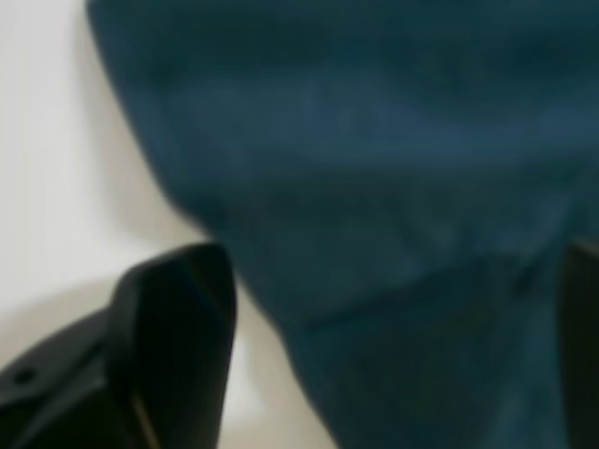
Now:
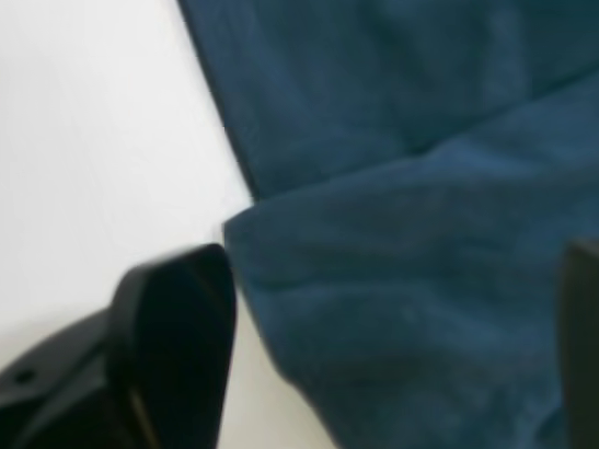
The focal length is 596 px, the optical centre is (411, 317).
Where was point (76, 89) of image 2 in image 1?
out of view
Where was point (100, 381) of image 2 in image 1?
on the gripper
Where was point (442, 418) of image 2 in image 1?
[395, 287]
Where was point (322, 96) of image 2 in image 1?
out of view
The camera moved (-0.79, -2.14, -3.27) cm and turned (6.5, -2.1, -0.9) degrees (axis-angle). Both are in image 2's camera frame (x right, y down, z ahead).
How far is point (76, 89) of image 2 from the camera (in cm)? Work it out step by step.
Same point in image 1: out of view, so can't triangulate
Depth ≈ 18.0 cm
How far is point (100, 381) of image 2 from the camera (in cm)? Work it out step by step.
Same point in image 1: it moves with the camera, so can't triangulate
Depth ≈ 7.5 cm
